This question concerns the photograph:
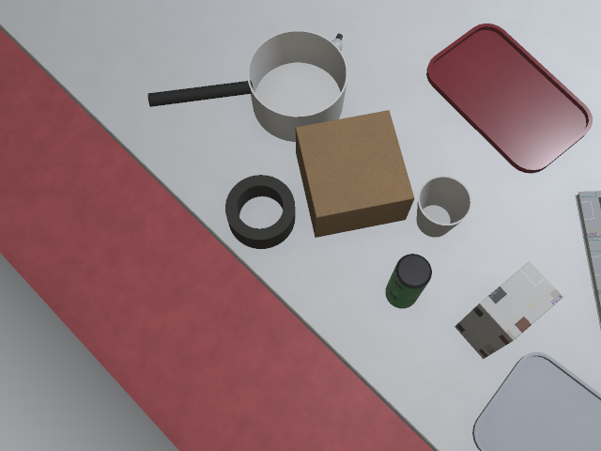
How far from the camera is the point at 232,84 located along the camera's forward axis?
1124 millimetres

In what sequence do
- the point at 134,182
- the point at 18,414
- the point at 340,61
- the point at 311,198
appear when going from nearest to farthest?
the point at 18,414, the point at 311,198, the point at 340,61, the point at 134,182

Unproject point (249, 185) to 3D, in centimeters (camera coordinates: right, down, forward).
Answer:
(-8.5, -6.6, 111.6)

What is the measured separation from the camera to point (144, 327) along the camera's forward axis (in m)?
1.72

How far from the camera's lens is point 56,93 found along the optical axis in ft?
6.42

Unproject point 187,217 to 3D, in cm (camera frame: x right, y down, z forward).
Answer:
(-30.6, -2.2, 182.4)

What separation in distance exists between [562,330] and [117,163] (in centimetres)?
127.1

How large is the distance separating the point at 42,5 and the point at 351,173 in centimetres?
70.8

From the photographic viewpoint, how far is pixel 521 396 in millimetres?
1043

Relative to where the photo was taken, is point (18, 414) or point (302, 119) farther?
point (302, 119)

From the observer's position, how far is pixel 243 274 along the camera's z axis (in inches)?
69.67

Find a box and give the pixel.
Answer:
(508, 311)

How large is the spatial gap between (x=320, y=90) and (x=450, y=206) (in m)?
0.32

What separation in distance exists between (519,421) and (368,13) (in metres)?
0.78

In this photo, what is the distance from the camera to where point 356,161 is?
1.08 meters

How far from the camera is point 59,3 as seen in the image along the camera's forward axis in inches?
51.14

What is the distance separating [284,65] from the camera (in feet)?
4.09

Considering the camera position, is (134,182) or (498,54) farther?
(134,182)
